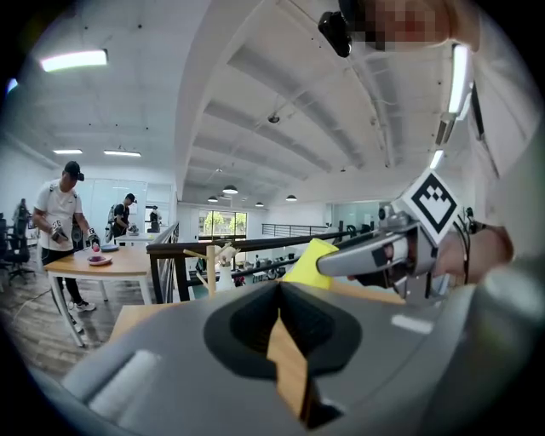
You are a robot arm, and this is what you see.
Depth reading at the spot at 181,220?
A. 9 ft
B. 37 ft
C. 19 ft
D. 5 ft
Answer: C
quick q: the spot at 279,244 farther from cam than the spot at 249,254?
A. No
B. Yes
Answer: A
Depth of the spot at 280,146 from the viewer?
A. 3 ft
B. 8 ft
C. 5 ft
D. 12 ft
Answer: D
